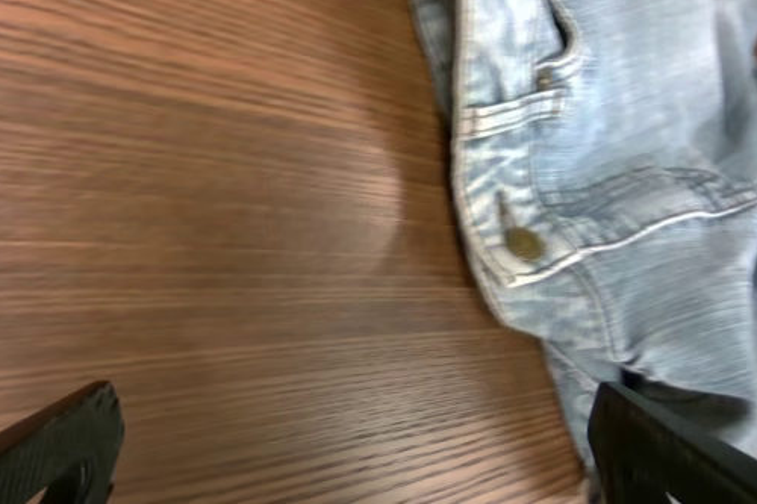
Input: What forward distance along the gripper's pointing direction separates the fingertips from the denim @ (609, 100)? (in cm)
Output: 17.0
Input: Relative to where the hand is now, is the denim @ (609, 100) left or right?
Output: right
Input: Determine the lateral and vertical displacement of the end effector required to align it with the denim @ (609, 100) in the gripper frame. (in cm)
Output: right by 12.2, then up by 2.6
